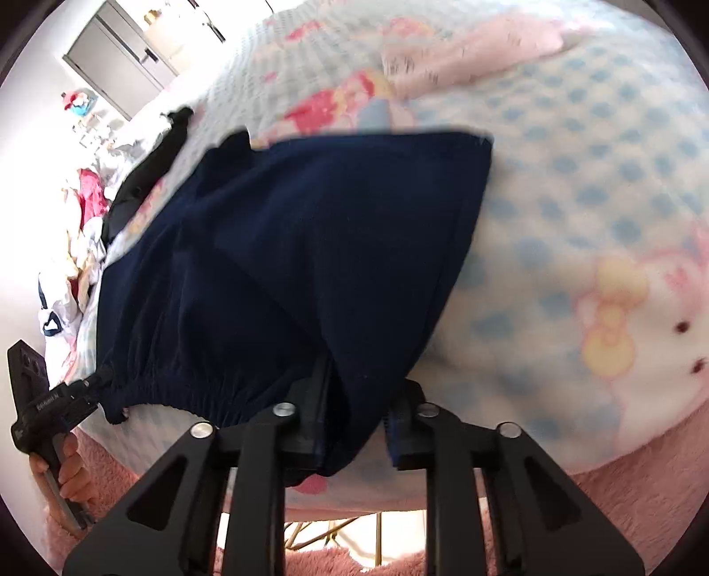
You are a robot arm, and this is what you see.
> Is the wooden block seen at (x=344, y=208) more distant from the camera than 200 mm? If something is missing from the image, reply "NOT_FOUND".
NOT_FOUND
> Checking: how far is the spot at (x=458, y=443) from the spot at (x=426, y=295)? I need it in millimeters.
~71 mm
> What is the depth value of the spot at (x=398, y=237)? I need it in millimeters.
~128 mm
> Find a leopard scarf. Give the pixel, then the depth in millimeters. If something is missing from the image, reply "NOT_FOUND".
NOT_FOUND
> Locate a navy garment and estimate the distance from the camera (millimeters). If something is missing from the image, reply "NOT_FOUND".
(x=311, y=248), 134 mm
